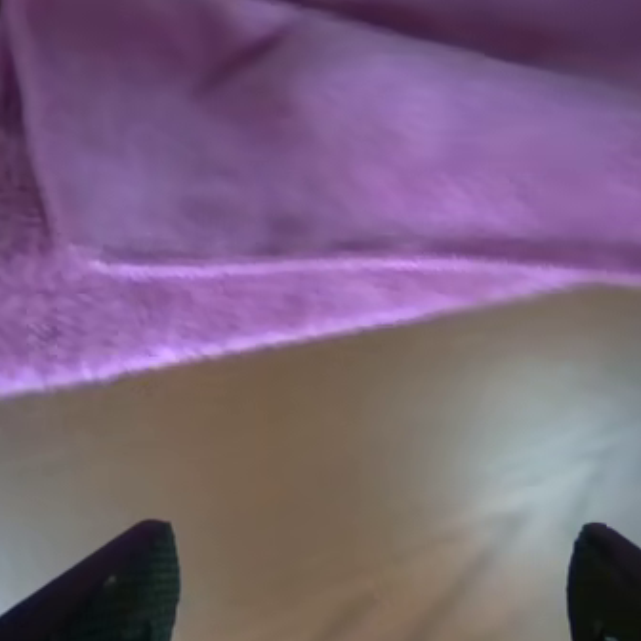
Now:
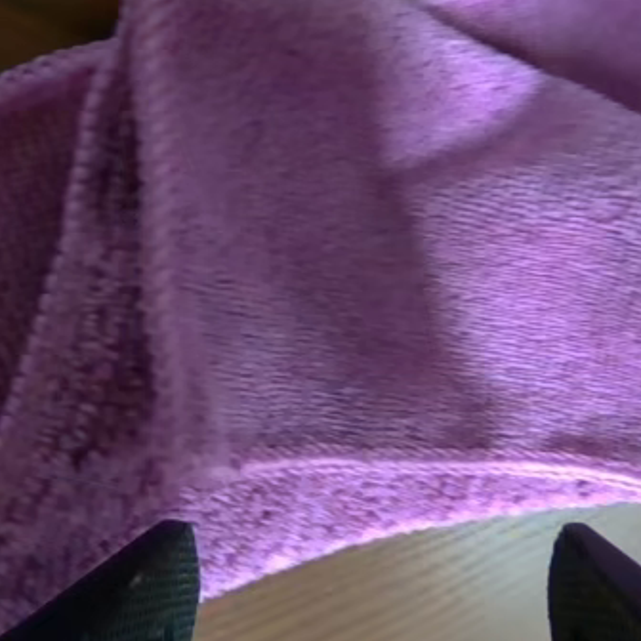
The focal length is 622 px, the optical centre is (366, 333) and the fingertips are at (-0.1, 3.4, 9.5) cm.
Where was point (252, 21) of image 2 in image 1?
out of view
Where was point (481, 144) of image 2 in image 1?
[256, 55]
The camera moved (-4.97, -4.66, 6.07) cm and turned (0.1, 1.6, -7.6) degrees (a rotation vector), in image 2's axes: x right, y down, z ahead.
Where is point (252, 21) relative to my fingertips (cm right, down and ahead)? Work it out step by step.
Match in image 1: out of view, so can't triangulate
Estimated depth: about 9.5 cm
Right of the camera = (x - centre x) * depth / focal length = (252 - 366) * 9.5 / 622 = -1.7 cm
Down from the camera = (y - centre y) * depth / focal length = (21 - 333) * 9.5 / 622 = -4.8 cm
From the fingertips = (right, down, depth) - fingertips = (-1.7, -4.8, 9.5) - (-0.1, 3.4, 9.5) = (-1.6, -8.2, 0.0) cm
Between the fingers? no
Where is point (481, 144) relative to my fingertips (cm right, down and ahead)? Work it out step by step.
Match in image 1: (256, 55)
Lens distortion: small
With the camera's turn undone = (256, 55) rotated by (-0.1, -1.6, 7.6) degrees = (276, 42)
Parallax in x = 276 - 481 = -205 px
Pixels from centre = 276 - 366 = -90 px
Depth = (focal length * move right - pixels from centre * move ahead) / parallax = (622 * (-4.97) - (-90) * 6.07) / (-205) = (-3091.34 - (-546.3)) / (-205) = -2545.04 / (-205) = 12.4 cm
Right of the camera = (x - centre x) * depth / focal length = (481 - 366) * 12.4 / 622 = 2.3 cm
Down from the camera = (y - centre y) * depth / focal length = (144 - 333) * 12.4 / 622 = -3.8 cm
From the fingertips = (right, down, depth) - fingertips = (2.3, -3.8, 12.4) - (-0.1, 3.4, 9.5) = (2.4, -7.2, 2.9) cm
Between the fingers? no
